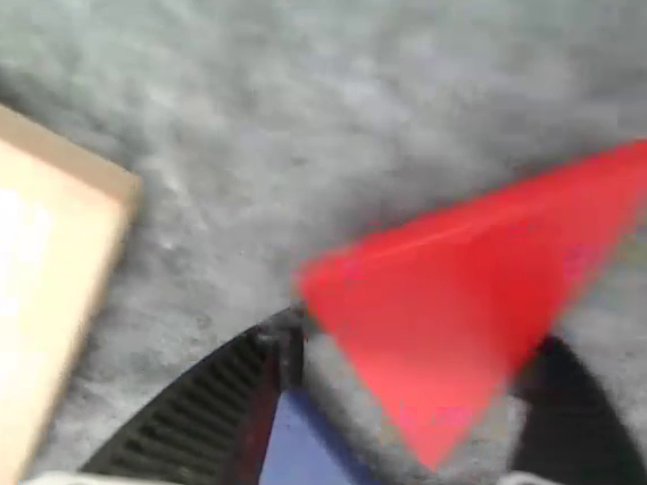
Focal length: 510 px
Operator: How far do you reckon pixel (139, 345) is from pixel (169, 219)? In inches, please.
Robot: The actual distance between pixel (139, 345) and pixel (169, 219) is close to 1.5 in.
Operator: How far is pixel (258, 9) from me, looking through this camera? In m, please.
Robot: Seen from the camera, pixel (258, 9) lies at a depth of 0.091 m.
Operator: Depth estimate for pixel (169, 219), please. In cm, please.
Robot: Pixel (169, 219) lies at roughly 11.5 cm from the camera.
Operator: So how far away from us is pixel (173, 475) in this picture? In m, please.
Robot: Pixel (173, 475) is at a depth of 0.080 m.
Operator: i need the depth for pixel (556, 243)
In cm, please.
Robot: The distance from the camera to pixel (556, 243) is 10.0 cm.
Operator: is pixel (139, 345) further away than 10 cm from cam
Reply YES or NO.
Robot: YES.
